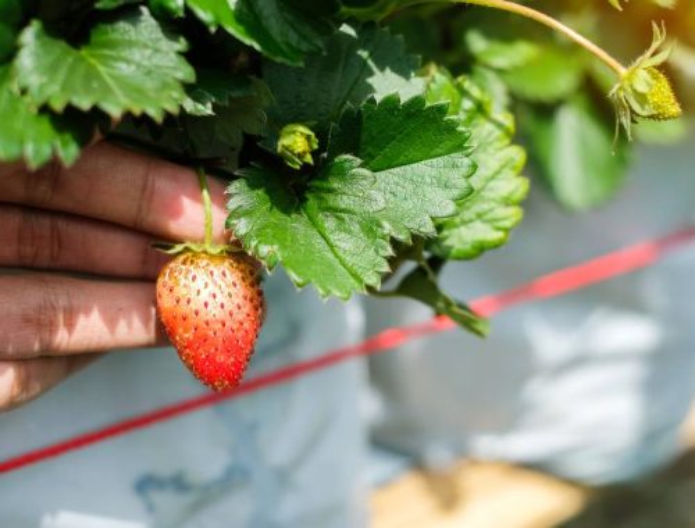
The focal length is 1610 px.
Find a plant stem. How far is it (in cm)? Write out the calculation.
Location: (206, 206)
Opposite edges: (200, 167), (210, 248)
Size in pixels = √((210 − 200)² + (248 − 167)²) = 82 px
Real size ≈ 1.8 cm
Depth = focal length × real size / size in pixels = 1610 × 1.8 / 82 = 35.3 cm
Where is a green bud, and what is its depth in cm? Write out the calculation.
Location: (647, 88)
Opposite edges: (630, 138), (662, 28)
Size in pixels = √((662 − 630)² + (138 − 28)²) = 115 px
Real size ≈ 2.4 cm
Depth = focal length × real size / size in pixels = 1610 × 2.4 / 115 = 33.6 cm
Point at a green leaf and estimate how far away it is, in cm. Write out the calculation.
Location: (356, 198)
Opposite edges: (253, 253), (464, 134)
Size in pixels = √((464 − 253)² + (253 − 134)²) = 242 px
Real size ≈ 5.3 cm
Depth = focal length × real size / size in pixels = 1610 × 5.3 / 242 = 35.3 cm
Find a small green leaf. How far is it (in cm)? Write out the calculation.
Location: (489, 175)
Opposite edges: (473, 81), (485, 250)
Size in pixels = √((485 − 473)² + (250 − 81)²) = 169 px
Real size ≈ 4.1 cm
Depth = focal length × real size / size in pixels = 1610 × 4.1 / 169 = 39.1 cm
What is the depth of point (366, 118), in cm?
35.2
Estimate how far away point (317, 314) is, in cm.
46.8
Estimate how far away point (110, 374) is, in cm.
42.4
